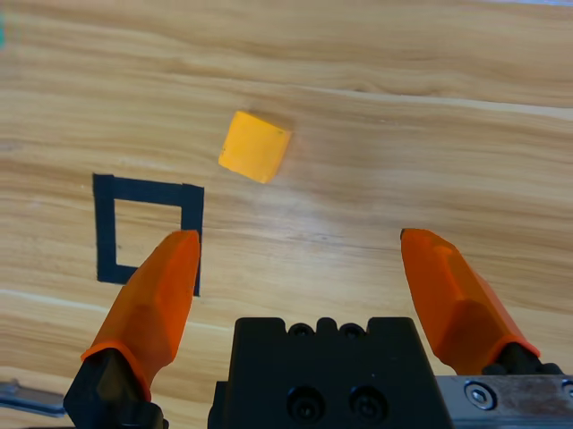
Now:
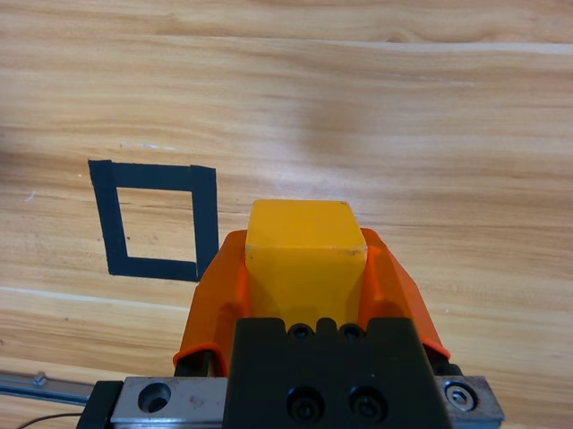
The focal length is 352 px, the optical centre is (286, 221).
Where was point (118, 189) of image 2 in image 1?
[116, 200]
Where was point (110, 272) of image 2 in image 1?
[98, 278]
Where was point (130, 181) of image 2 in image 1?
[127, 195]
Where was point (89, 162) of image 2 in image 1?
[94, 175]
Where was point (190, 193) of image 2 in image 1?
[180, 208]
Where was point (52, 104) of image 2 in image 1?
[67, 123]
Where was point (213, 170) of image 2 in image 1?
[202, 189]
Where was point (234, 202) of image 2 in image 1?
[217, 219]
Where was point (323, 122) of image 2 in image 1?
[299, 153]
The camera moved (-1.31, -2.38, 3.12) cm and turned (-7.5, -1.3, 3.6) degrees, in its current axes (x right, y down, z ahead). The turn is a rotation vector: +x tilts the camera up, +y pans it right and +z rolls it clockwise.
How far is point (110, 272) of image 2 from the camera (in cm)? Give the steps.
Same point in image 1: (98, 278)
Lens distortion: small
With the camera's turn undone = (98, 278) rotated by (7.5, 1.3, -3.6) degrees = (113, 242)
Parallax in y = 242 − 272 = -30 px
Pixels from centre = 242 − 221 = 21 px
Depth = (focal length × move down − pixels from centre × move ahead) / parallax = (352 × (-2.38) − 21 × 3.12) / (-30) = (-837.76 − 65.52) / (-30) = -903.28 / (-30) = 30.1 cm
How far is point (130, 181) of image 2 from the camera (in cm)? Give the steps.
Same point in image 1: (127, 195)
Lens distortion: small
With the camera's turn undone = (127, 195) rotated by (7.5, 1.3, -3.6) degrees = (131, 158)
Parallax in y = 158 − 181 = -23 px
Pixels from centre = 158 − 221 = -63 px
Depth = (focal length × move down − pixels from centre × move ahead) / parallax = (352 × (-2.38) − (-63) × 3.12) / (-23) = (-837.76 − (-196.56)) / (-23) = -641.2 / (-23) = 27.9 cm
